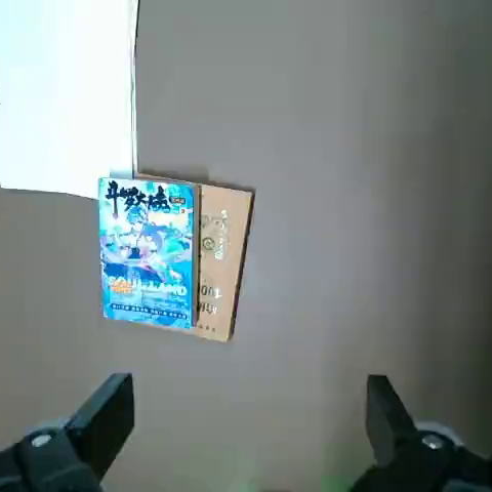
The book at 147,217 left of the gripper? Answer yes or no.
yes
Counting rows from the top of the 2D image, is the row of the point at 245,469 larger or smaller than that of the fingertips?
larger
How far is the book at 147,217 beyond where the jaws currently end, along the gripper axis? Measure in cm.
40.5 centimetres
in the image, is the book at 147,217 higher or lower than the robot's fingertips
higher
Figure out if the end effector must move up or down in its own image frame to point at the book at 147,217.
up
